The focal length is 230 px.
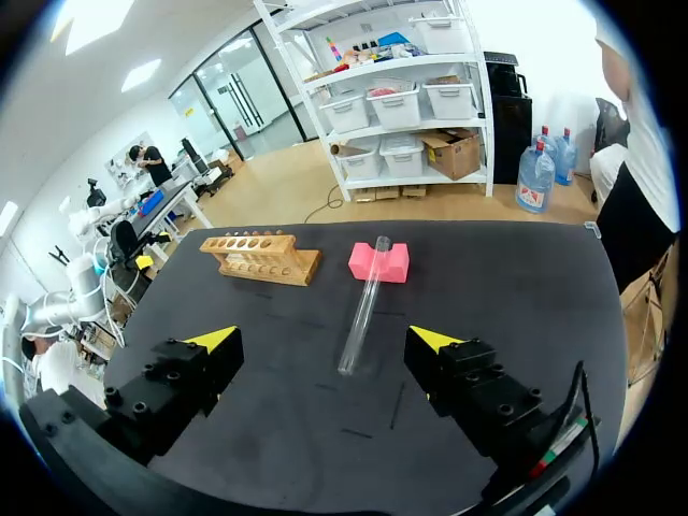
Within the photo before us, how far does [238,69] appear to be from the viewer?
2.632m

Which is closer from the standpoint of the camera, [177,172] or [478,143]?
[478,143]

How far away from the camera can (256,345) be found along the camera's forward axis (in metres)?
0.322

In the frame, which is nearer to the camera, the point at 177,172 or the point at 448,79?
the point at 448,79

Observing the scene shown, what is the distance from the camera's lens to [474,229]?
0.323 meters

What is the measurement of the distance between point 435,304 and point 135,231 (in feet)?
6.586

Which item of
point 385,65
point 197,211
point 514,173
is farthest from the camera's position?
point 197,211

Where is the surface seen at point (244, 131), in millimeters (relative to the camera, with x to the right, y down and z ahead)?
(-1686, -2339, 3810)

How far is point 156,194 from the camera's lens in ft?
5.356

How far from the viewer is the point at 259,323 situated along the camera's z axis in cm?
35.2

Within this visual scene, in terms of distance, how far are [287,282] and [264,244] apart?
0.078 meters

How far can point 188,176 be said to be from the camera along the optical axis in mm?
3557

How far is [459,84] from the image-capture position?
2.738ft

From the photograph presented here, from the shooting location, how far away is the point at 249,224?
2.240 m

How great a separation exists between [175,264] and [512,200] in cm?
192.8

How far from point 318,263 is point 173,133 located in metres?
5.108

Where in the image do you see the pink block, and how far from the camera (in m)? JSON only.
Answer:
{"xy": [397, 264], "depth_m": 0.291}

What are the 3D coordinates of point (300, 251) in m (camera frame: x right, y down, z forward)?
(-0.055, 0.001, 0.414)

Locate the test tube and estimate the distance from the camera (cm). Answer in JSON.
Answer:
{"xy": [364, 304], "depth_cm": 30.4}
